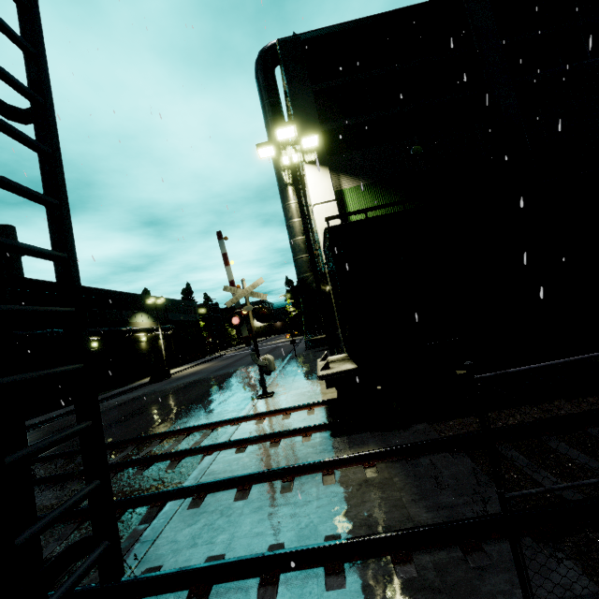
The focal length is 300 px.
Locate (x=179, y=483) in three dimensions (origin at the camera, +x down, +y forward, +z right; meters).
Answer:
(4.04, 6.58, -2.64)

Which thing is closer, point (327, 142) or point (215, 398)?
point (327, 142)

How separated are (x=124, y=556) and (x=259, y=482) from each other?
7.15 feet

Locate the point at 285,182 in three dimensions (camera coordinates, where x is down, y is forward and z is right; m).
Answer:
(-5.25, 13.50, -0.61)

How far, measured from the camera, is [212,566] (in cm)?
350

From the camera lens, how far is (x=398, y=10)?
12742 millimetres

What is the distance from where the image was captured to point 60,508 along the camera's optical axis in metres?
2.07

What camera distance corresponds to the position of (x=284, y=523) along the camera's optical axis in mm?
4324

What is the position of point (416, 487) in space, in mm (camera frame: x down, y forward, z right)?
(2839, 4531, 1763)

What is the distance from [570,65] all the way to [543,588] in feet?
59.3

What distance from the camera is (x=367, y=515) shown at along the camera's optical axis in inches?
163

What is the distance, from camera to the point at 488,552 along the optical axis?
3.17 m

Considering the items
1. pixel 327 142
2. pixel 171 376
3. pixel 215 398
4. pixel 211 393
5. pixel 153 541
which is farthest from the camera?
pixel 171 376

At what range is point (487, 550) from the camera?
3.20 metres

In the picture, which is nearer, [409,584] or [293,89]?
[409,584]

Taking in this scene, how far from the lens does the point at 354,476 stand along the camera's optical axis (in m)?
5.17

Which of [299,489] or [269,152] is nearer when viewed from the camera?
[299,489]

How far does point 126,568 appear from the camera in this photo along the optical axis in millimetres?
3859

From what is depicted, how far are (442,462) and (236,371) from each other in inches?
932

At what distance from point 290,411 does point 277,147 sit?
989 cm

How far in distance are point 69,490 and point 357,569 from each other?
783 centimetres

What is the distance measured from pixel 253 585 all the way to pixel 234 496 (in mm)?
2086

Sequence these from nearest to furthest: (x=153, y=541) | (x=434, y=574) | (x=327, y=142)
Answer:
(x=434, y=574) < (x=153, y=541) < (x=327, y=142)
